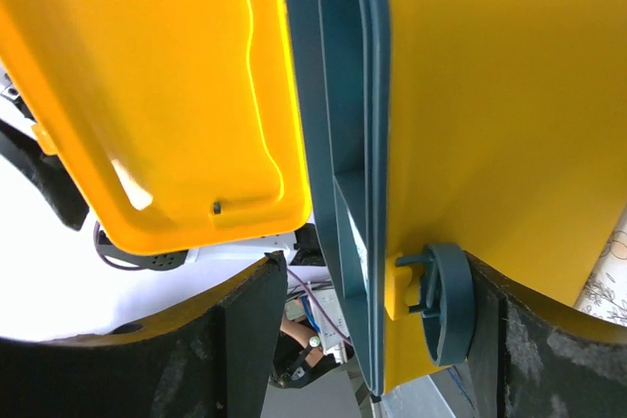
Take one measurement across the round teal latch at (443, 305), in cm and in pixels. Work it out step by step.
Actual span ~ 4.1 cm
Edge pixels: (428, 245), (458, 364)
Apparent span = sqrt((458 - 428)**2 + (364 - 245)**2) = 123 px
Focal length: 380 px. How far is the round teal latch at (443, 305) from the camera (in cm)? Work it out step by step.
Depth = focal length * actual span / apparent span = 380 * 4.1 / 123 = 12.7 cm
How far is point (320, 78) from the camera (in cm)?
26.0
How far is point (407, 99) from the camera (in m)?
0.111
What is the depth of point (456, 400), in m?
0.440
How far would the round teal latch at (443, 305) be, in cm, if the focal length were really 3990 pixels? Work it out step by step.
Depth = focal length * actual span / apparent span = 3990 * 4.1 / 123 = 133.0 cm
